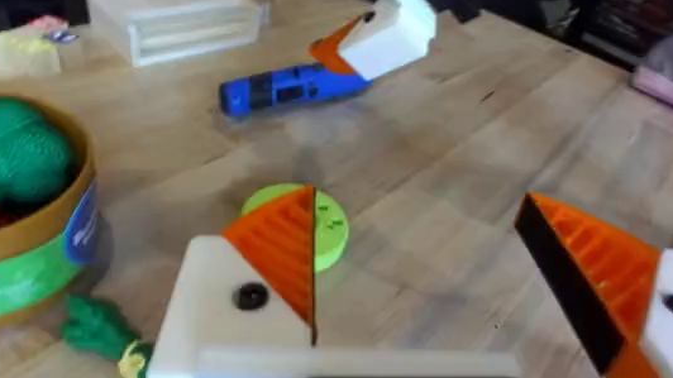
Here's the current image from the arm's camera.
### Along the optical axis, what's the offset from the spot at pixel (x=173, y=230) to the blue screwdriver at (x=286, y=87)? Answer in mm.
145 millimetres.

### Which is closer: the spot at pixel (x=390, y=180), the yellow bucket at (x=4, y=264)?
The yellow bucket at (x=4, y=264).

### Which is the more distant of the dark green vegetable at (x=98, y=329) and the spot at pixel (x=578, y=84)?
The spot at pixel (x=578, y=84).

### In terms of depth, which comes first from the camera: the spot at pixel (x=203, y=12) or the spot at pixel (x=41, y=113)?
The spot at pixel (x=41, y=113).

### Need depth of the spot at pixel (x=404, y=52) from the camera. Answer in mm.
317 millimetres.

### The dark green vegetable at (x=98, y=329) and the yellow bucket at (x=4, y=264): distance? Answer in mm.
66 millimetres.

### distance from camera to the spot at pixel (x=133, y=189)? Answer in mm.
402 millimetres.

